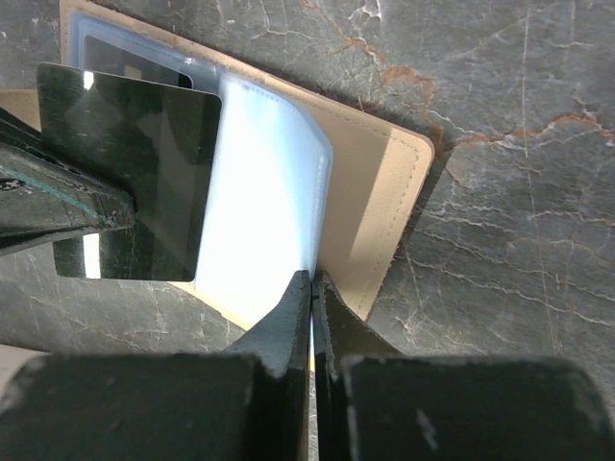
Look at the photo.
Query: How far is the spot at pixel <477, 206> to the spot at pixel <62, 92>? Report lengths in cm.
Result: It's about 13.2 cm.
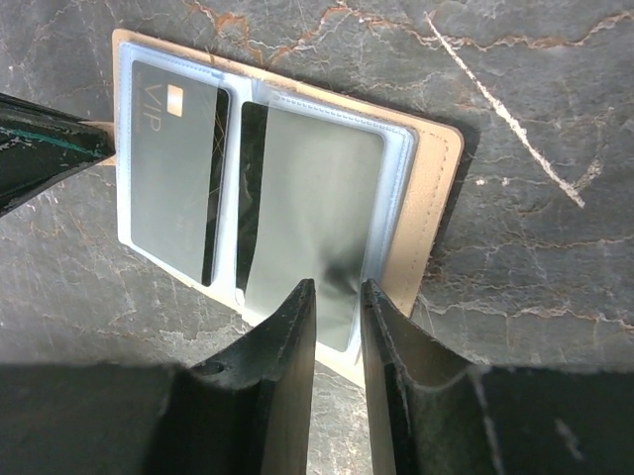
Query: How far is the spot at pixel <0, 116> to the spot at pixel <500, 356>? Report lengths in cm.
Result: It's about 20.8 cm.
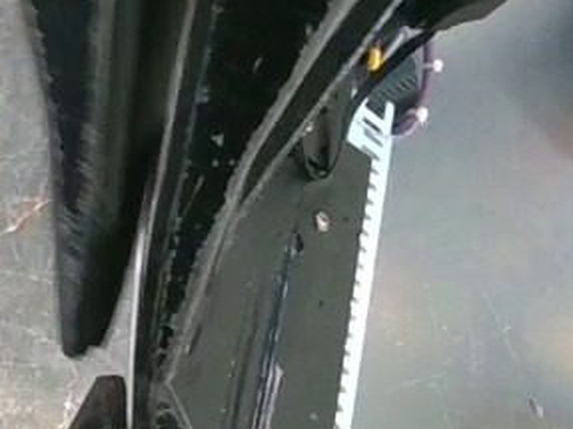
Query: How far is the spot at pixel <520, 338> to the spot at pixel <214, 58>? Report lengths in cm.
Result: It's about 56.6 cm.
